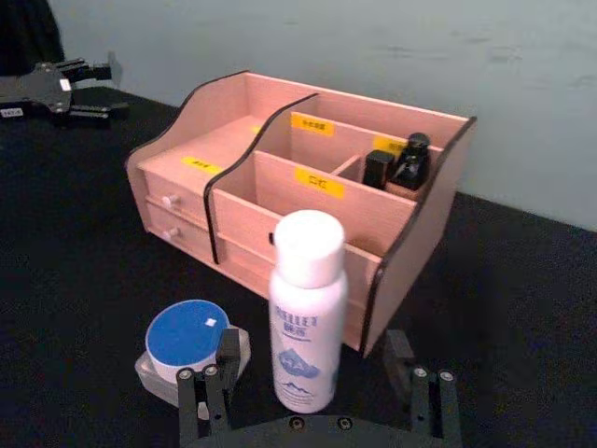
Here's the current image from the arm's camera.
Estimate the distance that separates the jar seen at x=190, y=347 and the cleanser seen at x=306, y=314. I need it in meters. Tell me briefly. Just about 0.090 metres.
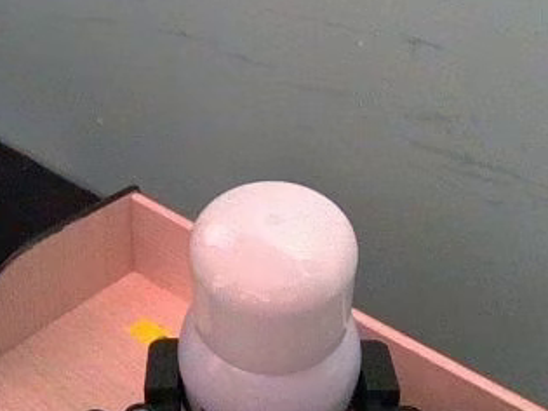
Estimate the distance that separates the facial cleanser seen at x=274, y=251 and the surface at x=232, y=211. I need it in meters. Tell me briefly. Just about 0.014 metres.
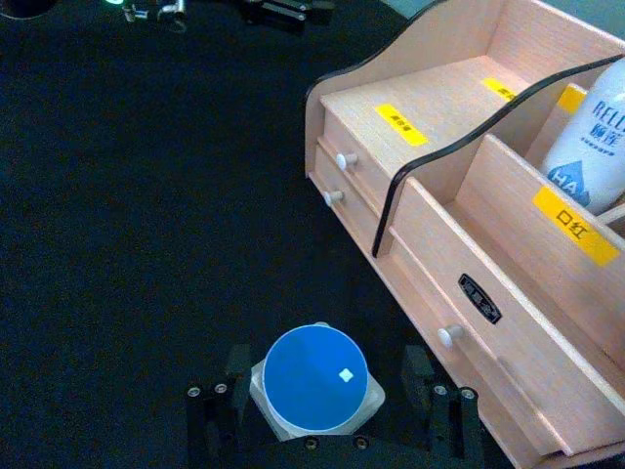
Estimate the distance that separates the surface at x=564, y=405 and the surface at x=34, y=422. I need it in meters. Tell me briefly. Just about 0.287 metres.
